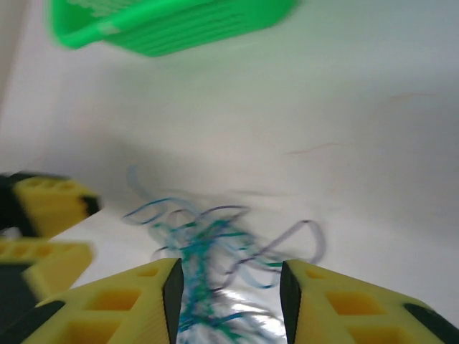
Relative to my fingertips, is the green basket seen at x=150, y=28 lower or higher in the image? In the image, the green basket seen at x=150, y=28 appears higher than the fingertips.
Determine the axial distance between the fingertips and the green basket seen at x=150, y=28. Close to 7.9 in.
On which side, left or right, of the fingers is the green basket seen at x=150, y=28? The answer is left.
